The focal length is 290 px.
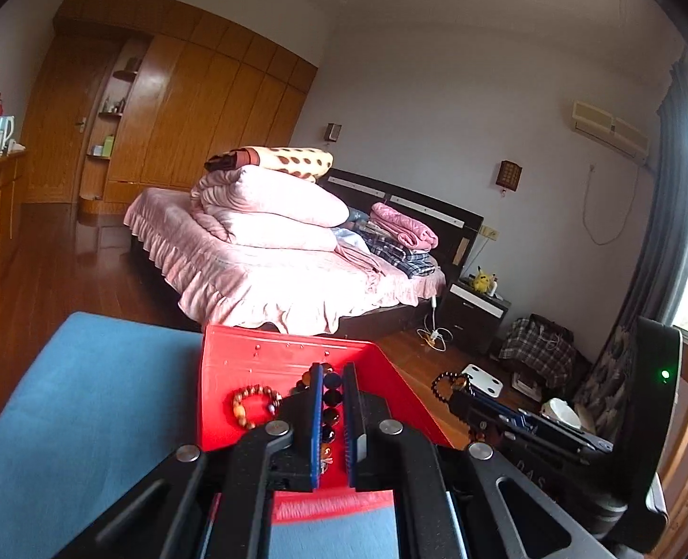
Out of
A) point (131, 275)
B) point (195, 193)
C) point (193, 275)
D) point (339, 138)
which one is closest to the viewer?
point (193, 275)

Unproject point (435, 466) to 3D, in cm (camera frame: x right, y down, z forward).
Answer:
(2.3, 4.6, 5.9)

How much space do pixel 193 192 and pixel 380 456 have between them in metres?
1.478

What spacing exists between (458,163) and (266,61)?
8.759ft

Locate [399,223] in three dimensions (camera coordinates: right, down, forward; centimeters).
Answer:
(36.3, -36.4, 184.8)

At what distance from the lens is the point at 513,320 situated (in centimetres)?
218.9

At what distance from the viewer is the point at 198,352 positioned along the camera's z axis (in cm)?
36.2

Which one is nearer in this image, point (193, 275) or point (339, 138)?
point (193, 275)

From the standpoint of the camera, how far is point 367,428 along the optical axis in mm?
81

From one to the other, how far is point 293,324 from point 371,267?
2.060 feet

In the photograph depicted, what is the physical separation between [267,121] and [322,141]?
0.801 m

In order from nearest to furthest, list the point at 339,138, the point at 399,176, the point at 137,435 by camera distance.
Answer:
1. the point at 137,435
2. the point at 399,176
3. the point at 339,138

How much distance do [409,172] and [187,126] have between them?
97.68 inches

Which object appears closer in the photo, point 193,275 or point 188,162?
point 193,275

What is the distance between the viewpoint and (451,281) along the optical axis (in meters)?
2.224

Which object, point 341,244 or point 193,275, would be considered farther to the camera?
point 341,244

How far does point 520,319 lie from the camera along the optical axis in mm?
1947

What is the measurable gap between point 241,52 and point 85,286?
310.4 centimetres

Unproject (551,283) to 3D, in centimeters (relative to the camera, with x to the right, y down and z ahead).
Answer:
(173.9, 0.5, 198.7)

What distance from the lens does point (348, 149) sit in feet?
10.403

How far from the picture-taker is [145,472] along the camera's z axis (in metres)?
0.171

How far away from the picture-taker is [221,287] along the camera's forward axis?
92.8cm

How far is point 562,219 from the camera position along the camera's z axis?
1.905m
